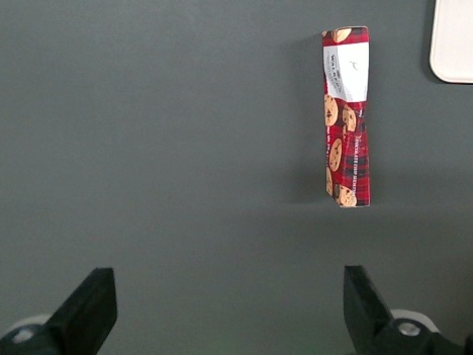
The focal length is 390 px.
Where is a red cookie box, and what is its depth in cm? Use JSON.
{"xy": [346, 46], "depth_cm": 48.4}
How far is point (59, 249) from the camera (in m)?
0.64
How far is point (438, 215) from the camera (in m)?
0.61
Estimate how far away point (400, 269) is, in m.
0.63
